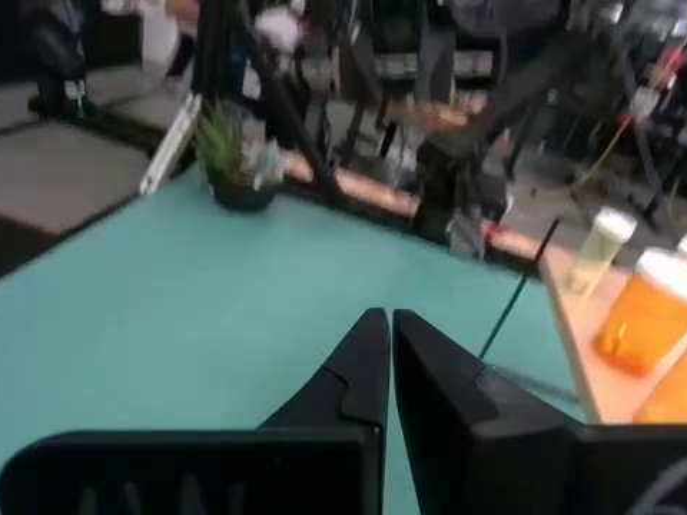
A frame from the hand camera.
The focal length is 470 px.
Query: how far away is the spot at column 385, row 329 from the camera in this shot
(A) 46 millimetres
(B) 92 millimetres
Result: (B)
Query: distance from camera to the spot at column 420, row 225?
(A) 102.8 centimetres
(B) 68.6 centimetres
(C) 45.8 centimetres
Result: (B)
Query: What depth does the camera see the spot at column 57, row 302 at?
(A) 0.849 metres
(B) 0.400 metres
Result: (B)
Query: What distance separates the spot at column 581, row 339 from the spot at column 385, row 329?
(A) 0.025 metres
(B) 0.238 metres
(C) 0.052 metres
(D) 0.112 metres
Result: (B)
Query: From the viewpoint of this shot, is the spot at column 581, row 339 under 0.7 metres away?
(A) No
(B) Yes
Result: (B)
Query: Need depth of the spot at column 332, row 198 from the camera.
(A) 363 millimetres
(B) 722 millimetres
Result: (B)
